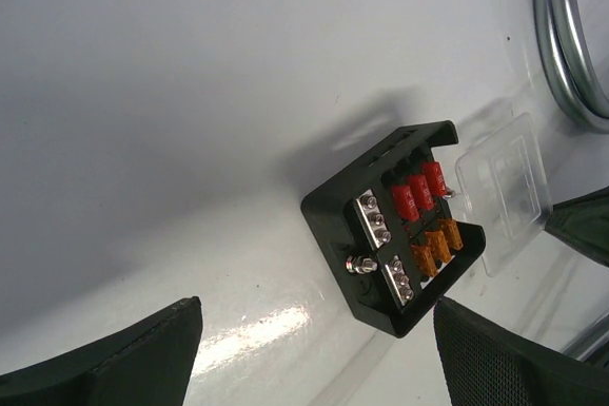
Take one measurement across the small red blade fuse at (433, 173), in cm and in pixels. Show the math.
Actual size: about 1.9 cm
Opposite edges: (429, 162), (441, 196)
Size in the image = sqrt((441 - 429)^2 + (196 - 162)^2) = 36 px
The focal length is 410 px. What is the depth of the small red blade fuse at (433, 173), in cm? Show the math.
Depth = focal length * actual size / size in the image = 410 * 1.9 / 36 = 21.6 cm
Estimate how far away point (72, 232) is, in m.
0.153
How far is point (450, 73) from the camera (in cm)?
25.6
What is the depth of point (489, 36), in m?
0.272
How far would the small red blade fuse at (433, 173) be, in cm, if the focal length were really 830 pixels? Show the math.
Depth = focal length * actual size / size in the image = 830 * 1.9 / 36 = 43.8 cm
